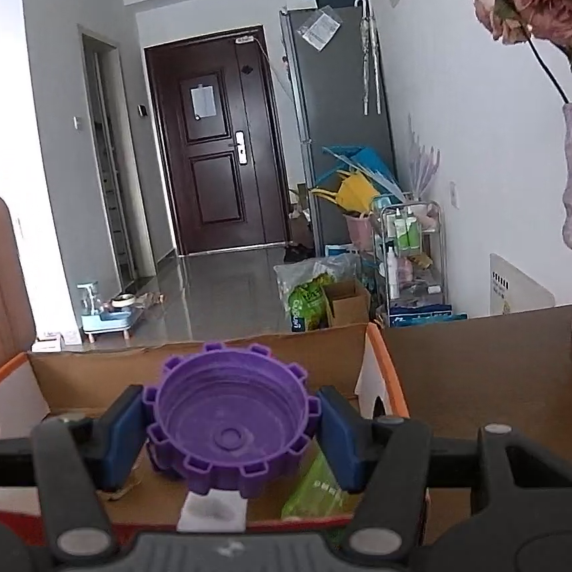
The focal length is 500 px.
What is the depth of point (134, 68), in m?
4.263
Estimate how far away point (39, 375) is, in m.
0.457
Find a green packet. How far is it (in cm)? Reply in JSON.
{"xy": [317, 492], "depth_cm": 29.0}
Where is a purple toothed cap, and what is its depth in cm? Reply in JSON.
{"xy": [234, 422], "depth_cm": 13.3}
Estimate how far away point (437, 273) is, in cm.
191.7
